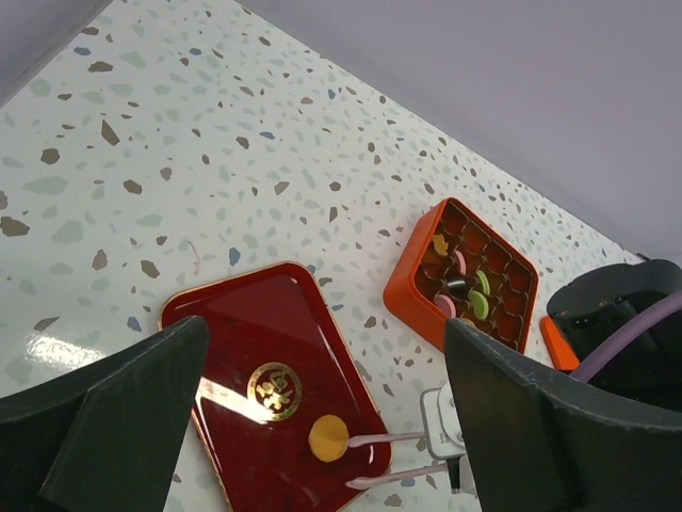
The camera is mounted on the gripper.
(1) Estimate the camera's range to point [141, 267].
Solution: 39.3 centimetres.
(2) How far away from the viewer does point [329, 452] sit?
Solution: 39.8 centimetres.
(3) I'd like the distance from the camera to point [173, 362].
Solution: 11.8 centimetres.
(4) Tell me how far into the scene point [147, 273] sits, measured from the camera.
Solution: 39.3 centimetres.
